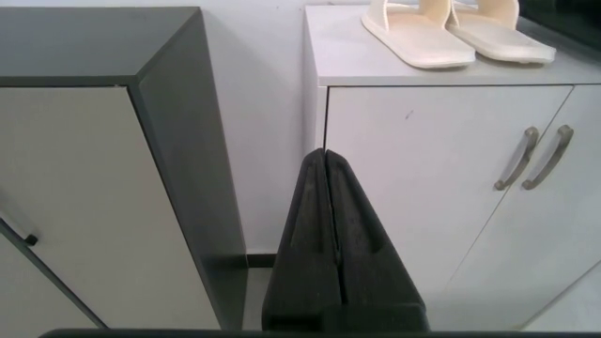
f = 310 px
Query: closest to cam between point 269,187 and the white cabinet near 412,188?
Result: The nearer one is the white cabinet near 412,188.
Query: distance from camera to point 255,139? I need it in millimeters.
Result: Looks like 644 mm.
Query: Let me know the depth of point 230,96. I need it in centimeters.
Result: About 58.8 cm.
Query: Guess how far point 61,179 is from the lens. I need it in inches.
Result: The camera is 14.5 in from point 61,179.
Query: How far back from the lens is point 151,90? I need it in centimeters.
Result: 33.3 cm from the camera.
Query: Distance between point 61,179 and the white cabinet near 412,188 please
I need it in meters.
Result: Estimated: 0.434 m.
